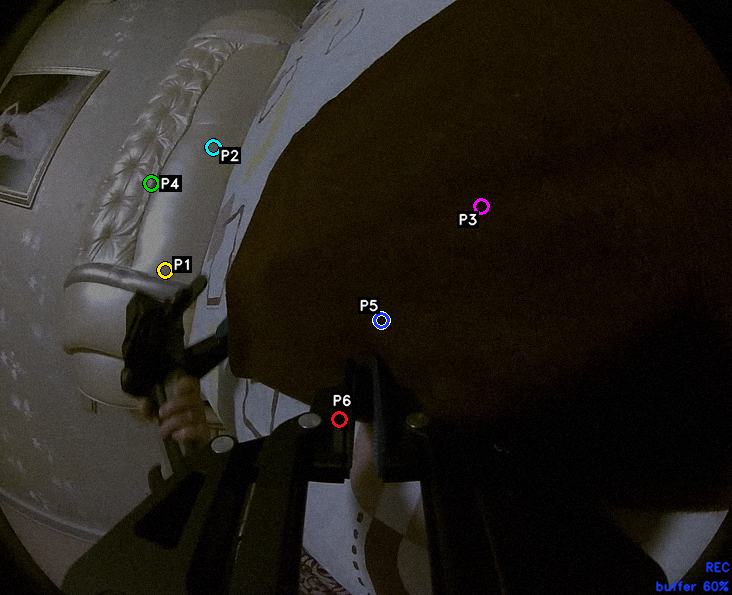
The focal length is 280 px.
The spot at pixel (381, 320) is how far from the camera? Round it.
4 inches
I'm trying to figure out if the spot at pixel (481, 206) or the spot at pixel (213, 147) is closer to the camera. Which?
the spot at pixel (481, 206)
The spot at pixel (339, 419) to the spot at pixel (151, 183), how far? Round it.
41 inches
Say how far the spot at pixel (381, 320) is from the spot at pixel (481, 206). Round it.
2 inches
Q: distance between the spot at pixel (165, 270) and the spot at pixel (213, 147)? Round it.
18 inches
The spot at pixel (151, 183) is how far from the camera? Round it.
28 inches
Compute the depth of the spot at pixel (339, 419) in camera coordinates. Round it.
3 inches
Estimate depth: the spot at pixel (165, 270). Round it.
28 inches
